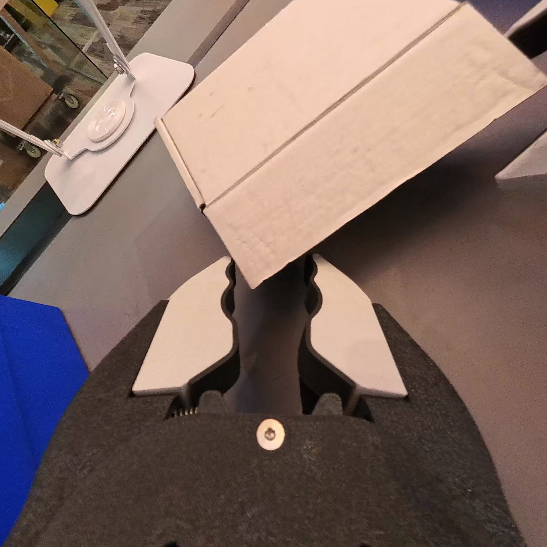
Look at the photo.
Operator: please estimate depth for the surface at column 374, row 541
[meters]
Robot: approximately 0.037 m
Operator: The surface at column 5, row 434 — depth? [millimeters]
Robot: approximately 118 mm
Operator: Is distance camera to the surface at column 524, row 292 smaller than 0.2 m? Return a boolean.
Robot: true
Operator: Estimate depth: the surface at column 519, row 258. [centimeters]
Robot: approximately 11.5 cm
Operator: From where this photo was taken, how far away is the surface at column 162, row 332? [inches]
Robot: approximately 3.1 in
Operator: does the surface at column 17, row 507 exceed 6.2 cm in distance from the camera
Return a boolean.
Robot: true
